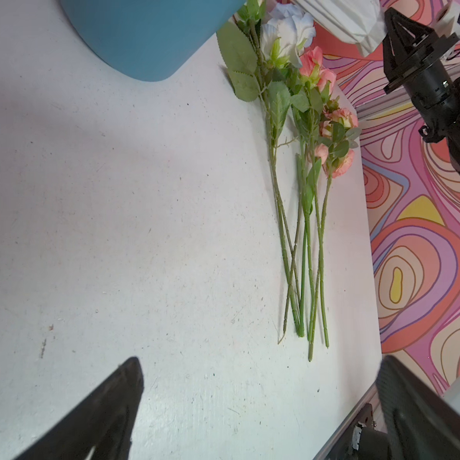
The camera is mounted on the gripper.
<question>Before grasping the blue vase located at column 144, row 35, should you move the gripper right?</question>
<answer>no</answer>
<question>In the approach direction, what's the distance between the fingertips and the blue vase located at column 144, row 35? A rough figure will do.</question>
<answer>roughly 16 centimeters</answer>
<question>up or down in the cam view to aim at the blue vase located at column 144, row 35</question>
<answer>up</answer>
